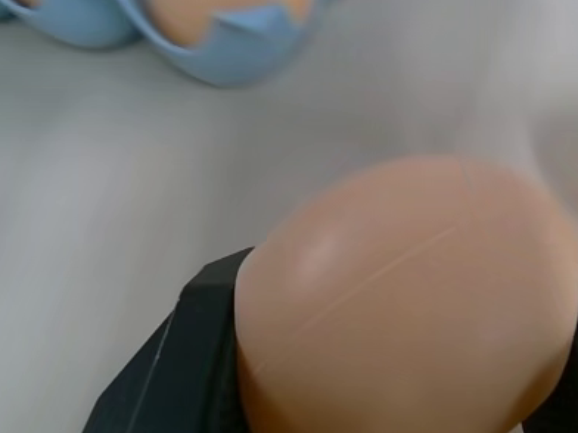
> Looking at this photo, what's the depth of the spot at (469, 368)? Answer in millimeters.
Estimated at 62 mm.
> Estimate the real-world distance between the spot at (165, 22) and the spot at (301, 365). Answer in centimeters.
Approximately 11.1 cm.
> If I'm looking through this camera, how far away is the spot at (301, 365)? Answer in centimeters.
It's roughly 6.6 cm from the lens.
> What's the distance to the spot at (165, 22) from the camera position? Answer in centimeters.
Approximately 14.9 cm.
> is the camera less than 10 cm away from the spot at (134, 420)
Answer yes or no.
Yes
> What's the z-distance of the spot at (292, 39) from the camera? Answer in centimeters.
Depth: 15.1 cm.
